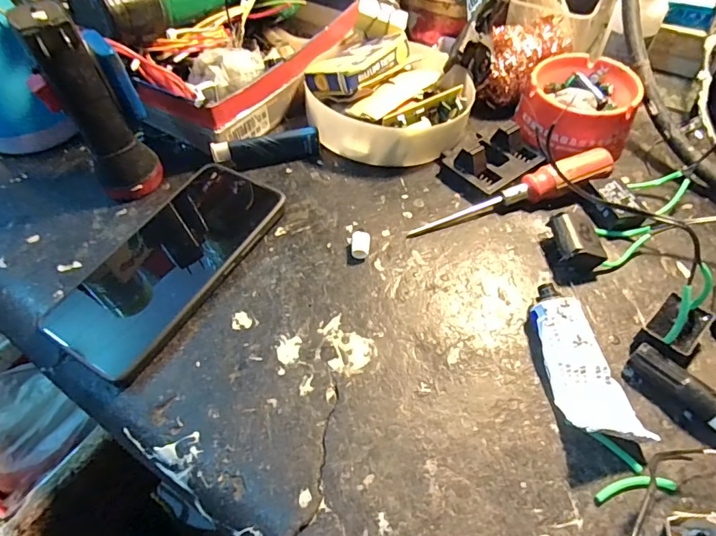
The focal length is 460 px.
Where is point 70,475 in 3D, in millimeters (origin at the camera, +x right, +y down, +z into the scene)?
(-190, 137, 305)

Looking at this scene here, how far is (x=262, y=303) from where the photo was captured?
0.290 m

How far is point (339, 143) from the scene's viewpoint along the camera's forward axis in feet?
1.162

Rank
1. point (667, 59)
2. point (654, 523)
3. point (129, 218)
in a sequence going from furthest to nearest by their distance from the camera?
point (667, 59) > point (129, 218) > point (654, 523)

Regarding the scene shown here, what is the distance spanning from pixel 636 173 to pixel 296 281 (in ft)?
0.890

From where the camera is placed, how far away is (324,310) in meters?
0.285

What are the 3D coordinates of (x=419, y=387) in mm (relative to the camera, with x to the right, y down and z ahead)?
(34, 66, 255)

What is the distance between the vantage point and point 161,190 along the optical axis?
0.354 m

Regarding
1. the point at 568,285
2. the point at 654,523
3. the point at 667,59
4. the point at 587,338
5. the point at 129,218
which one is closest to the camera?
the point at 654,523

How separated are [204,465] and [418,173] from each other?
0.247 metres

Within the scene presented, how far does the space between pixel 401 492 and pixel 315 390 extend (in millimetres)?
68

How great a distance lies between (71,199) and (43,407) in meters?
0.156

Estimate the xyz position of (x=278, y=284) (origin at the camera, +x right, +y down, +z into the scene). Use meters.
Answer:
(-0.051, 0.011, 0.297)

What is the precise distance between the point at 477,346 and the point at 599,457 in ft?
0.266

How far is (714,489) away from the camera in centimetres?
22.3

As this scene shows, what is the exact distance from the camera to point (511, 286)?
0.954 feet

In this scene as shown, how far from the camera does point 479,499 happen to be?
8.80 inches

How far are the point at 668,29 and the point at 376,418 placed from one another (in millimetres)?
413

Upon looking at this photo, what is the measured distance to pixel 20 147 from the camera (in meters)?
0.376

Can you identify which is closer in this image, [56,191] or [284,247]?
[284,247]

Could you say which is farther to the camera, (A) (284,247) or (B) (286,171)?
(B) (286,171)

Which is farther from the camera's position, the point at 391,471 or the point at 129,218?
the point at 129,218

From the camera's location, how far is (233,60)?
34.2 cm
